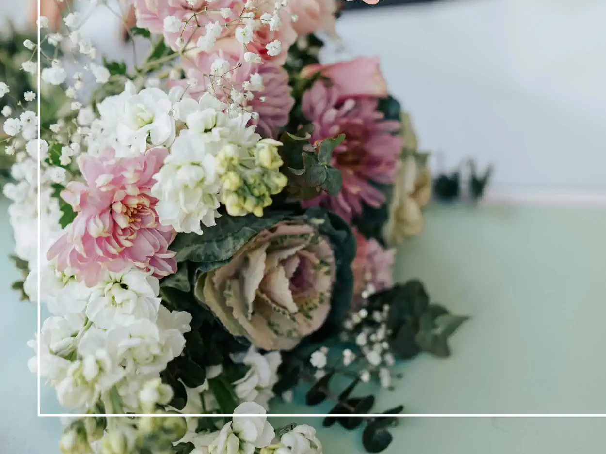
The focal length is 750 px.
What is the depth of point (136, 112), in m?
0.483
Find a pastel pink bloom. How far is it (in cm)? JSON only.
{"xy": [357, 146], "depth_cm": 61.4}
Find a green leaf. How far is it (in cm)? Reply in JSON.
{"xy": [221, 238], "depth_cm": 49.9}
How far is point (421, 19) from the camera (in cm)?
86.5
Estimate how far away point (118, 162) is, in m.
0.463
